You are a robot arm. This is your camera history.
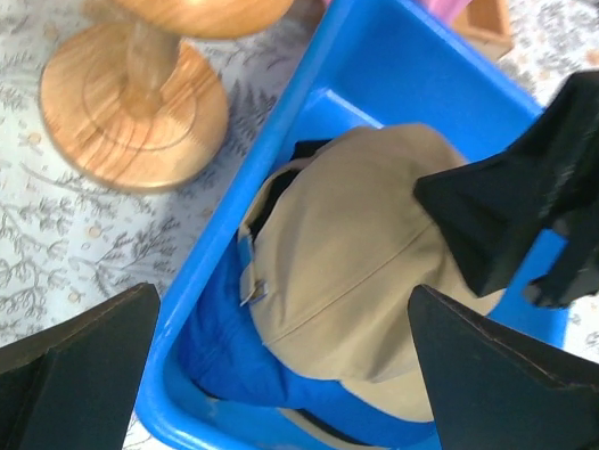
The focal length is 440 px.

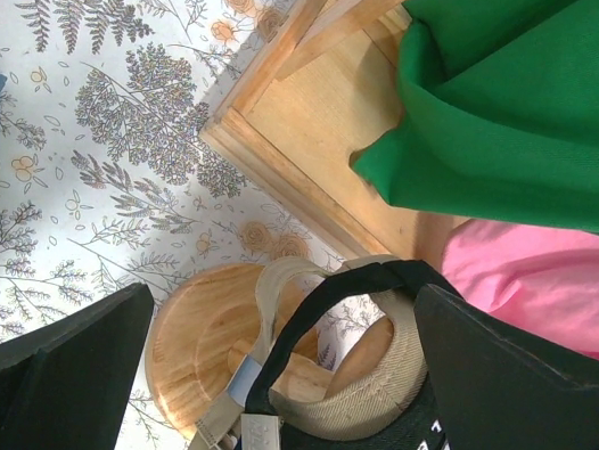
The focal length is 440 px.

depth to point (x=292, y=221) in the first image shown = 273 mm
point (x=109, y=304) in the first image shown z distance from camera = 119 mm
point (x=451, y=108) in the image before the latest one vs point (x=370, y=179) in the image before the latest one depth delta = 195 mm
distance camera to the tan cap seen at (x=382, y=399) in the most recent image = 176 mm
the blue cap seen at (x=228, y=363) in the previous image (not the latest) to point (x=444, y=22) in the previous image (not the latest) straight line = 358 mm
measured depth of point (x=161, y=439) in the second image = 346 mm
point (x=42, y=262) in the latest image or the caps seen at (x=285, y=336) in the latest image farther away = Point (x=42, y=262) in the latest image
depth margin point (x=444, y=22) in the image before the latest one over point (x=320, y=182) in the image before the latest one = 146 mm
